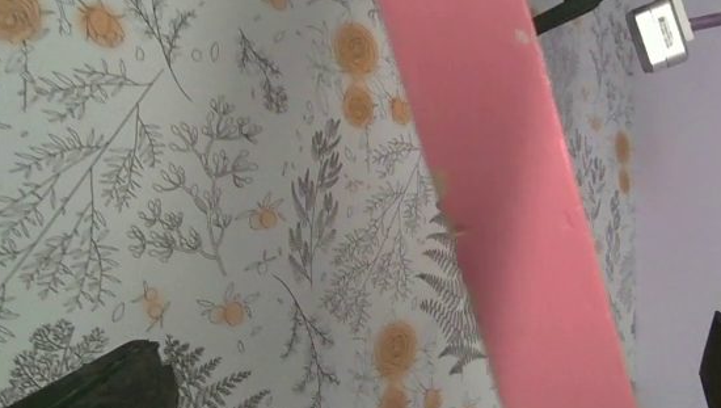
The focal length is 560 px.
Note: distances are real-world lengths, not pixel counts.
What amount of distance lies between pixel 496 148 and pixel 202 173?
0.263 metres

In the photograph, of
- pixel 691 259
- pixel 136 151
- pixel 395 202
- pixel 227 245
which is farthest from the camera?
pixel 691 259

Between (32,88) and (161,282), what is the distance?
112mm

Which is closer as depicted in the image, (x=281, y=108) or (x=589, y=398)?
(x=589, y=398)

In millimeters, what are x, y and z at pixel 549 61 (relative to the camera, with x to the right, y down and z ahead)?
(194, -147, 552)

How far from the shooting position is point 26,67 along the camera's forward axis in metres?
0.275

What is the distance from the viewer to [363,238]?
1.293ft

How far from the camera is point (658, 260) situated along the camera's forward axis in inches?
24.89

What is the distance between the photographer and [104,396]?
0.084 meters

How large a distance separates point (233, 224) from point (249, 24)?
0.121 meters

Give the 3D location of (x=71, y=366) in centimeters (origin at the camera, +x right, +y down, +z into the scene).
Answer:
(-13.4, 7.5, 28.4)

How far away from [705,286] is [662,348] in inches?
3.48

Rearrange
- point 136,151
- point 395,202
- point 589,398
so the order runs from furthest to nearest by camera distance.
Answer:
point 395,202, point 136,151, point 589,398

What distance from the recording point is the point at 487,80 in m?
0.085

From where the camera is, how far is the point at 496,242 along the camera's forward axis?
0.286 feet

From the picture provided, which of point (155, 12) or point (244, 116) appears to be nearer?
point (155, 12)

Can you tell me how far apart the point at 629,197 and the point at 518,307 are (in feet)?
2.100

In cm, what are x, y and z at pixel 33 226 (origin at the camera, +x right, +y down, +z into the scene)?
(-14.8, 0.9, 27.6)

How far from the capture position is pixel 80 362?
0.941 ft

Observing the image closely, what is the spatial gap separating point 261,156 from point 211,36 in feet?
0.245

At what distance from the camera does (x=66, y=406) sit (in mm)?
77

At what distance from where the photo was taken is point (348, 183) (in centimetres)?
38.8

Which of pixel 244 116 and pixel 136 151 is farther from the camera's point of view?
pixel 244 116
